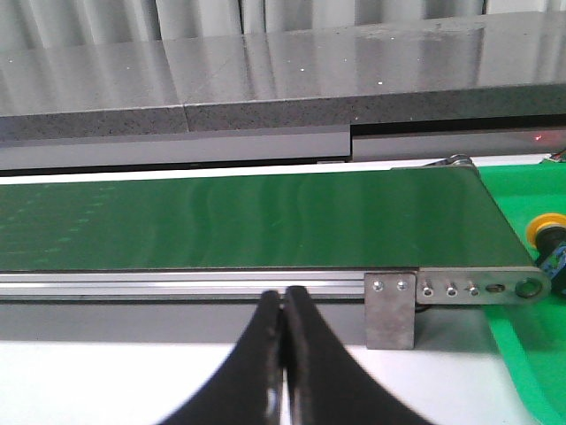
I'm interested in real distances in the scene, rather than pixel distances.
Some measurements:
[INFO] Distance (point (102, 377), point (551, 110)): 561 mm
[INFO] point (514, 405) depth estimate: 272 mm
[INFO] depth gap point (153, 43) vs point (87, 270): 724 mm
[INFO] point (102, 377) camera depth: 319 mm
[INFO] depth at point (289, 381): 93 mm
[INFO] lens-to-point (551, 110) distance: 534 mm
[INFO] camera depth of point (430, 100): 542 mm
